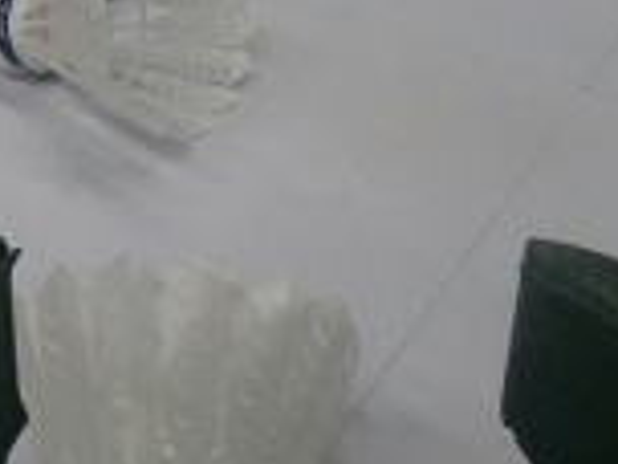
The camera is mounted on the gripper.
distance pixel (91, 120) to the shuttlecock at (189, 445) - 5.8 inches
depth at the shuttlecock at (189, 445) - 5.0 inches
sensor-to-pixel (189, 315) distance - 5.1 inches
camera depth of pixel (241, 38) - 10.3 inches
